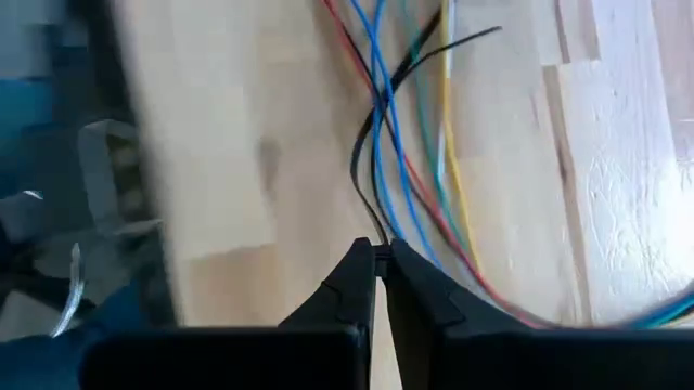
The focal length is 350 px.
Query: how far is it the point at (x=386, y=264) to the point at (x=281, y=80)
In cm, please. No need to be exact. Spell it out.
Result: thirteen centimetres
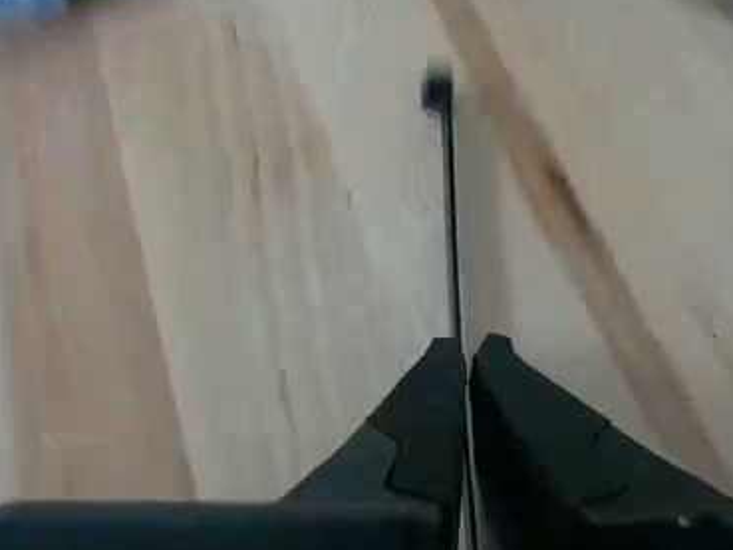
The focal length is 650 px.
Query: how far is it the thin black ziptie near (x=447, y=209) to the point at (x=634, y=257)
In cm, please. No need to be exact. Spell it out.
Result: four centimetres
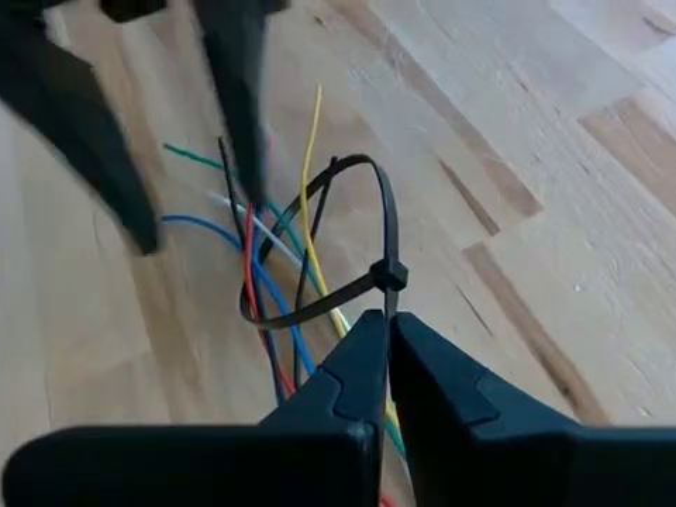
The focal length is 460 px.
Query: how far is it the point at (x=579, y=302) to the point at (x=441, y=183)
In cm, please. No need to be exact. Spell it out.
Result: eight centimetres
